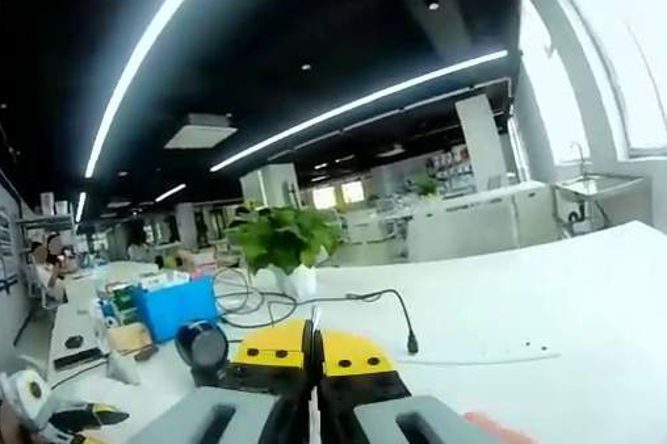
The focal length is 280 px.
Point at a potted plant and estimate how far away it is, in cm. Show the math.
Location: (279, 239)
Edge pixels: (243, 221), (318, 260)
Span in pixels = sqrt((318 - 243)^2 + (260 - 221)^2) = 85 px
Real span ≈ 27.6 cm
Distance from the camera = focal length * real span / span in pixels = 280 * 27.6 / 85 = 90.9 cm
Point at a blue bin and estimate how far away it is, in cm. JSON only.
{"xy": [166, 309], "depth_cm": 60.2}
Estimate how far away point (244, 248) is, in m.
0.834
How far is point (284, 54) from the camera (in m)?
2.809
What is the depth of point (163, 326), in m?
0.581
